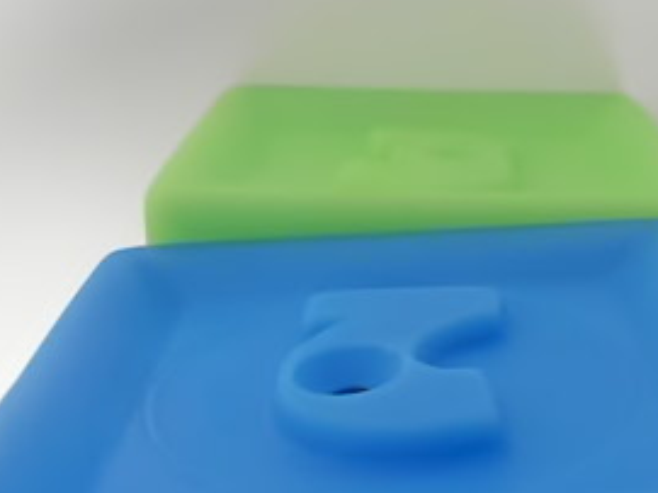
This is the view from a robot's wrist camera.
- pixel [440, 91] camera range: 16 cm.
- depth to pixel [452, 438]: 8 cm.
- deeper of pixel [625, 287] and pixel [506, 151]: Pixel [506, 151].
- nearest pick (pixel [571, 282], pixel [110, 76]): Pixel [571, 282].
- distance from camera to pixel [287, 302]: 10 cm.
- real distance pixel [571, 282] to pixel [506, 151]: 3 cm.
